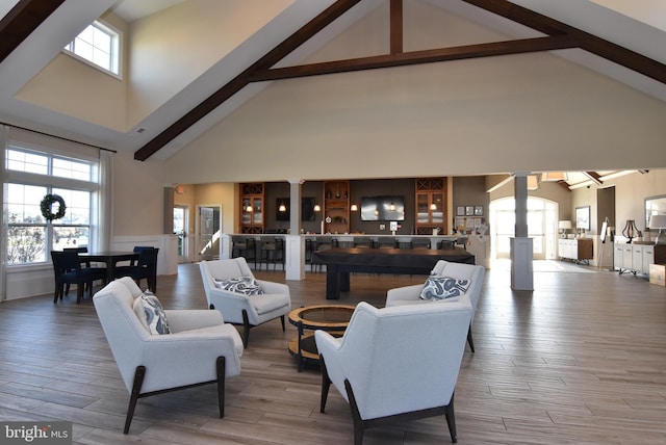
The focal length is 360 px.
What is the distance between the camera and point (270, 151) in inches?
341

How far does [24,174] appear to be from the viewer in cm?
620

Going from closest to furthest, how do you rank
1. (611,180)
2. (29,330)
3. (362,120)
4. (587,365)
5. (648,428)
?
(648,428) < (587,365) < (29,330) < (362,120) < (611,180)

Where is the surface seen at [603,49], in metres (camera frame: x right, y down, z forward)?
(4.48, -2.87, 5.93)

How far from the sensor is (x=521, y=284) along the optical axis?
7211 mm

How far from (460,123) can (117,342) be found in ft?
23.7

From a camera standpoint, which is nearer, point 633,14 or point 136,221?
point 633,14

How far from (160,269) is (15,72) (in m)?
5.29

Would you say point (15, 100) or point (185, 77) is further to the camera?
point (185, 77)

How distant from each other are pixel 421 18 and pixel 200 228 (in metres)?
9.66

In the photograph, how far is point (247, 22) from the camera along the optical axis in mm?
6297

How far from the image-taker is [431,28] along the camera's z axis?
770cm

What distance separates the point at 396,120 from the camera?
788 centimetres

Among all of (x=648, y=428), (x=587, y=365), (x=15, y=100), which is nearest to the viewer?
(x=648, y=428)

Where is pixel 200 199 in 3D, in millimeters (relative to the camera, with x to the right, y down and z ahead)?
(-4782, -844, 12891)

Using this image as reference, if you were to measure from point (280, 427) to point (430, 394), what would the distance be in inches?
38.3

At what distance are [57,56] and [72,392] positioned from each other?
5770mm

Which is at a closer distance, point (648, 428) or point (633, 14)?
point (648, 428)

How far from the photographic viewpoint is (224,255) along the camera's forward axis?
34.5ft

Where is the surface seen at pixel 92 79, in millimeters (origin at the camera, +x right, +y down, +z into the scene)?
(-4442, -2638, 6594)

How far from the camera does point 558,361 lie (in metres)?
3.38

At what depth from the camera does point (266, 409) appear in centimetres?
251

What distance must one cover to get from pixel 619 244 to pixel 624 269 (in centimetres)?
72
